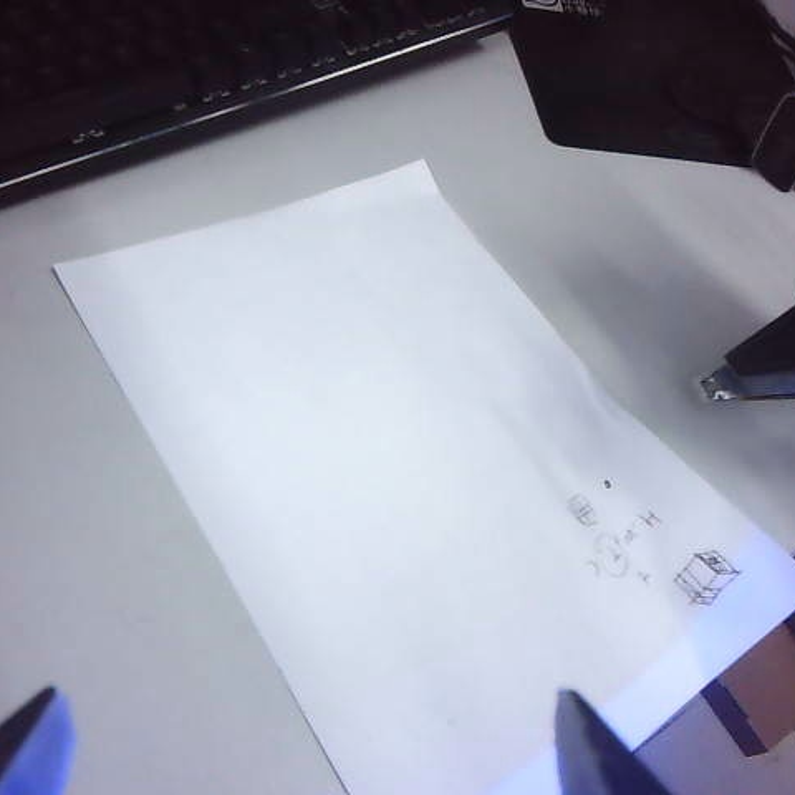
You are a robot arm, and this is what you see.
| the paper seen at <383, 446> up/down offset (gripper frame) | down 4 in |
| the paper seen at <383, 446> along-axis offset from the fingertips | 8 in |
